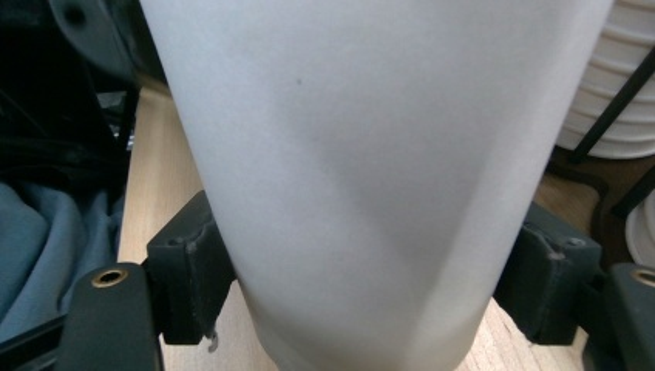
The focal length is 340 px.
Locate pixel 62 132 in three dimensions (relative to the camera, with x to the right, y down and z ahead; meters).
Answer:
(-0.221, -0.044, 0.278)

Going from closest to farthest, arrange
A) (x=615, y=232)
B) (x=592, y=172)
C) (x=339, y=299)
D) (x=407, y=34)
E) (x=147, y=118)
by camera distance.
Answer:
(x=407, y=34) < (x=339, y=299) < (x=615, y=232) < (x=592, y=172) < (x=147, y=118)

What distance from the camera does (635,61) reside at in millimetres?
146

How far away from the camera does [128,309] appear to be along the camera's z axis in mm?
55

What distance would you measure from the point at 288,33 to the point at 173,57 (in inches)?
0.78

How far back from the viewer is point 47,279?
7.35 inches

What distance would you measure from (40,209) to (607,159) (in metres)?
0.369

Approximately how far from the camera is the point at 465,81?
0.038m

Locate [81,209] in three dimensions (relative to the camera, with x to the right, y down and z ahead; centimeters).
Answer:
(-18.9, 1.9, 25.6)

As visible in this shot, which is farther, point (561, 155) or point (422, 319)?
point (561, 155)

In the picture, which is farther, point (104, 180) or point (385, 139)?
point (104, 180)

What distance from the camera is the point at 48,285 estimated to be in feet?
0.606

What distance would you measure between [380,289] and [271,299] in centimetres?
2.4

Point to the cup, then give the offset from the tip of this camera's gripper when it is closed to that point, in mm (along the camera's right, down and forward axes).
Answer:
[363, 155], offset (-4, -10, -69)

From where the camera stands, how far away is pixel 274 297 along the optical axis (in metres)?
0.068

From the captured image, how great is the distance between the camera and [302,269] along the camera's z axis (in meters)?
0.059

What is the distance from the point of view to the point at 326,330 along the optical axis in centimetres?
6.7

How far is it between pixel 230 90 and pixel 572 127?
0.683ft
